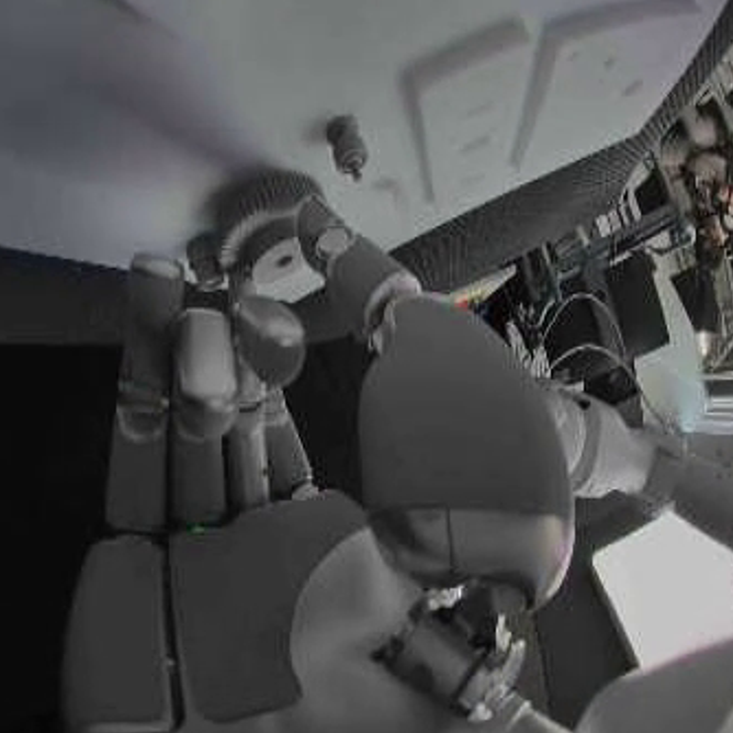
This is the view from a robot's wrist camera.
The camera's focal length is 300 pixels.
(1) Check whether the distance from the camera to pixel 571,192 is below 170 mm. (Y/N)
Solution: N
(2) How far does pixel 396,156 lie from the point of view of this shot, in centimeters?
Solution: 13.6
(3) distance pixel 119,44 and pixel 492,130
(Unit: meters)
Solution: 0.162
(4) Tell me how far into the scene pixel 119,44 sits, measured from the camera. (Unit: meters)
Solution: 0.037
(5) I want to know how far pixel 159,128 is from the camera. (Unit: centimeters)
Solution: 6.5
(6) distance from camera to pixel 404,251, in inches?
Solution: 11.5
